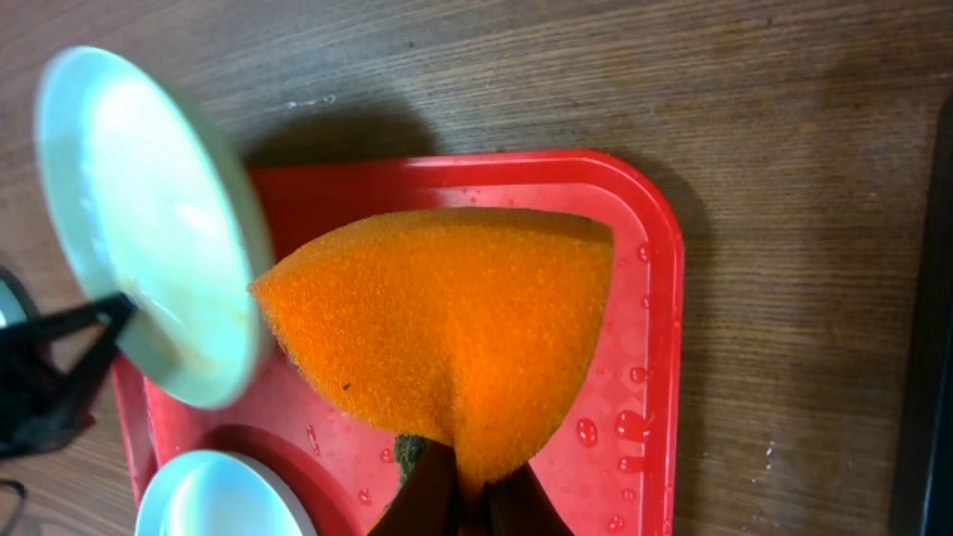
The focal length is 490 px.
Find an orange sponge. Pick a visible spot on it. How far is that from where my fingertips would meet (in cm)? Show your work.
Where the fingertips would meet: pixel (470, 444), depth ≈ 9.5 cm
Orange sponge: pixel (432, 307), depth ≈ 7.7 cm
Ahead = object depth - fingertip depth = 7.7 - 9.5 = -1.8 cm
Right of the fingertips ≈ -0.6 cm
Down from the fingertips ≈ -2.8 cm
Straight-line distance = √(ahead² + right² + down²) = √((-1.8)² + (-0.6)² + (-2.8)²) = 3.4 cm
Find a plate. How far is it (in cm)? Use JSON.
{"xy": [146, 188], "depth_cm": 27.1}
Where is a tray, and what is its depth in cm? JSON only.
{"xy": [603, 463], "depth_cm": 23.9}
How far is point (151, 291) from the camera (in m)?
0.293
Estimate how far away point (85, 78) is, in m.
0.243
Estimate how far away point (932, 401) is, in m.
0.175
